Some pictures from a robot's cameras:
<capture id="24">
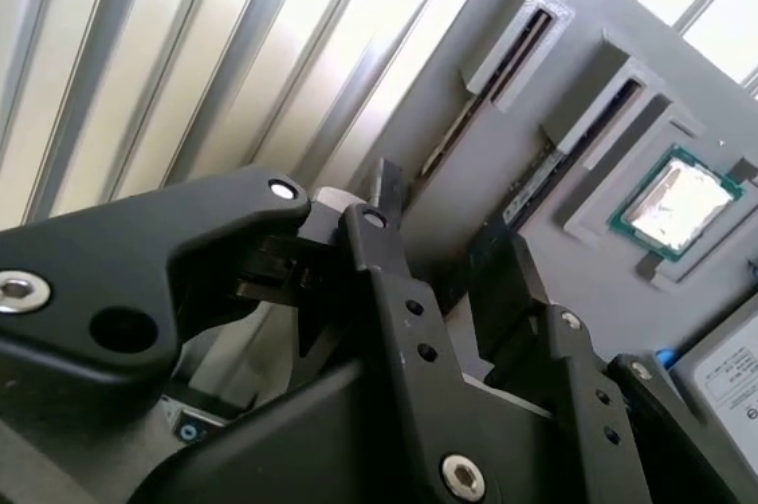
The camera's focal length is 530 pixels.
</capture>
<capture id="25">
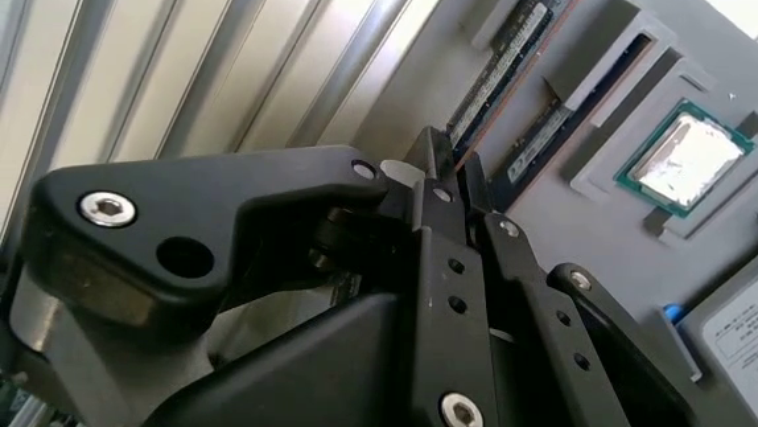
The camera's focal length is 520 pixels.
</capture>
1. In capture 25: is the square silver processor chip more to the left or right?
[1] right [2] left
1
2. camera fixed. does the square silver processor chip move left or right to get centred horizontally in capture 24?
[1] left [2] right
1
